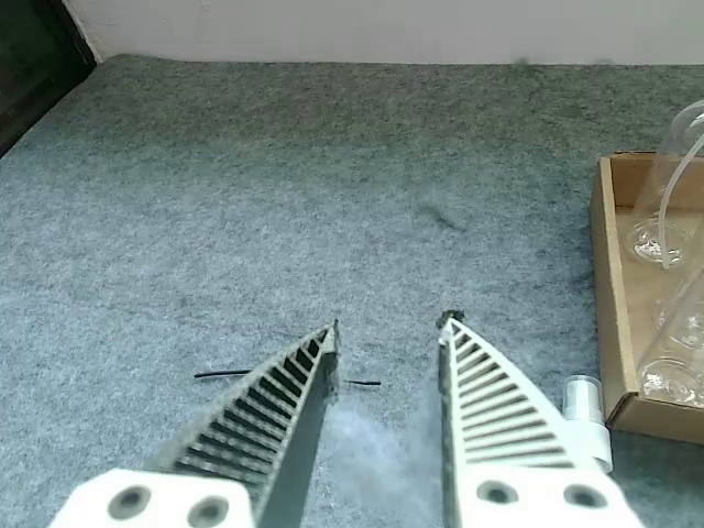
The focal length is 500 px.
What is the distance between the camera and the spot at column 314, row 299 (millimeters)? Roughly 317mm.
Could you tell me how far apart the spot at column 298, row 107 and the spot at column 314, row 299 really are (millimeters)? Roughly 210mm.
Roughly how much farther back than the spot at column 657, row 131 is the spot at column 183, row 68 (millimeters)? Roughly 160mm.
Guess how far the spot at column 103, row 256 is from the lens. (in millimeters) Roughly 371mm.
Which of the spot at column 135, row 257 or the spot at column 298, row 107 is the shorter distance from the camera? The spot at column 135, row 257.
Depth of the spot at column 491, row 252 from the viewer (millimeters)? Roughly 317mm.
